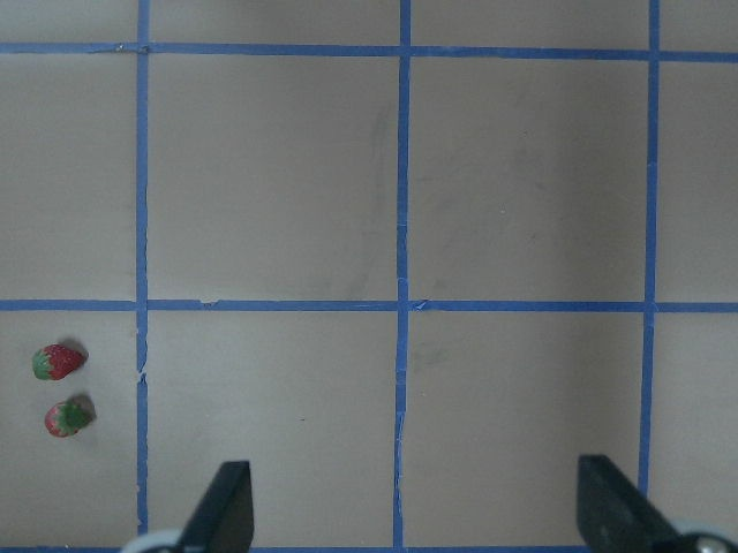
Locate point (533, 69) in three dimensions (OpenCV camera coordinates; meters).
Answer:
(0.151, -0.193, 0.495)

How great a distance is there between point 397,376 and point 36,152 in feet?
1.285

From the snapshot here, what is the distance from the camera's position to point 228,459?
0.507 meters

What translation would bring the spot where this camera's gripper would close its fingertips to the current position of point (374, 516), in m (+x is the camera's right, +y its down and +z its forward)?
(-0.009, 0.171, 0.353)

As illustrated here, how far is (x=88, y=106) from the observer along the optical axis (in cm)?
48.8

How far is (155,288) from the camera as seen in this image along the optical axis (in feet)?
1.631

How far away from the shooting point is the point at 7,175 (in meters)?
0.489

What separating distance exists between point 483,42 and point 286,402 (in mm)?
383

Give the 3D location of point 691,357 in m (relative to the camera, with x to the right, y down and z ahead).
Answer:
(0.308, 0.076, 0.512)

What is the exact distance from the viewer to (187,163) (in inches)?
19.39

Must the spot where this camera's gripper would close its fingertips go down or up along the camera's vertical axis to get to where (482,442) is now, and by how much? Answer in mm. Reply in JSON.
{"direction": "down", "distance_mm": 100}

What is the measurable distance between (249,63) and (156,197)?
0.150m

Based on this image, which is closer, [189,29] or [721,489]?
[189,29]

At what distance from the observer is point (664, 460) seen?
1.694 feet

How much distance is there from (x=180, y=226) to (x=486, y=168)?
11.35 inches

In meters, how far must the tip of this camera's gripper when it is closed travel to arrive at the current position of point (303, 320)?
0.350

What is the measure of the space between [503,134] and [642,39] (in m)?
0.157

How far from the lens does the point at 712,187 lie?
1.652ft

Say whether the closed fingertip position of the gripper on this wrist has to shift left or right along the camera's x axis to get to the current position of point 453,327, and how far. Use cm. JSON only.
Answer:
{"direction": "right", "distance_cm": 6.6}

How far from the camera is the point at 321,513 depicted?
1.679 ft

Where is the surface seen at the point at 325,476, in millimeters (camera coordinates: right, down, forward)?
(-43, 189, 510)

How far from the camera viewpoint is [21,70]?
48.5 centimetres

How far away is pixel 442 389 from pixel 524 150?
23.8cm
